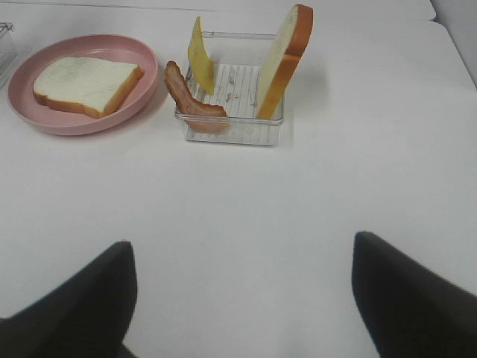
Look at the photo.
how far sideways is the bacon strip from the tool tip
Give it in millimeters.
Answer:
left: 54 mm
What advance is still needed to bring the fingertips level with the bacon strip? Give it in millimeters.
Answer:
352 mm
